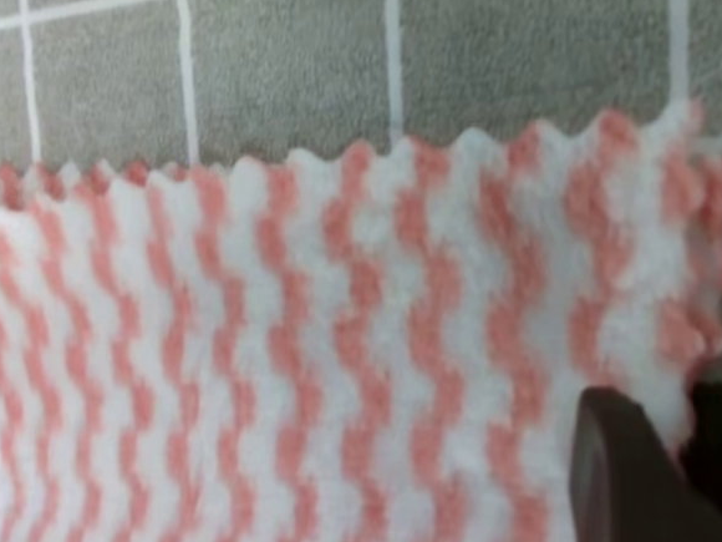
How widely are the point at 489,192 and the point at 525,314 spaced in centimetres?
2.1

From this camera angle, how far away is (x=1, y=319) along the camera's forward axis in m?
0.19

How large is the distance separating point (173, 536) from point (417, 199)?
9.1 cm

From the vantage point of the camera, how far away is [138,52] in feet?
0.54

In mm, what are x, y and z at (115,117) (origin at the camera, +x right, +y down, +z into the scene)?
(-55, -34, 170)

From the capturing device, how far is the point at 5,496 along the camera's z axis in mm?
195

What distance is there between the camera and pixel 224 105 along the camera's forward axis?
0.16 m

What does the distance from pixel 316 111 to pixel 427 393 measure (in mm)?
58

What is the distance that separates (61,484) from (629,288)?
0.456 ft

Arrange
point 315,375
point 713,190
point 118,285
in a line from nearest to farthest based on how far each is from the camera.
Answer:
point 713,190
point 315,375
point 118,285

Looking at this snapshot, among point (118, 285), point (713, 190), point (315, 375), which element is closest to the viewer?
point (713, 190)

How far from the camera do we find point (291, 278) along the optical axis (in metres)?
0.15

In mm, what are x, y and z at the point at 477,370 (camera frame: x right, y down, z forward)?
(20, 17, 131)

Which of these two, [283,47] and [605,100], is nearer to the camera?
[605,100]

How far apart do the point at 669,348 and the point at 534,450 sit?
2.8 cm

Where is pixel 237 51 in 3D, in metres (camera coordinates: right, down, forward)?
(-0.025, -0.044, 0.153)

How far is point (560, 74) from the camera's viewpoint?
125 mm

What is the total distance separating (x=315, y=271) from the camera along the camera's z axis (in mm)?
145

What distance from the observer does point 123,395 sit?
0.17m

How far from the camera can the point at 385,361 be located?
5.50 inches

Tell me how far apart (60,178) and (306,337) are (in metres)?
0.07

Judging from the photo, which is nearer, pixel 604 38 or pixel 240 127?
pixel 604 38

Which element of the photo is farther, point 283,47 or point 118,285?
point 118,285
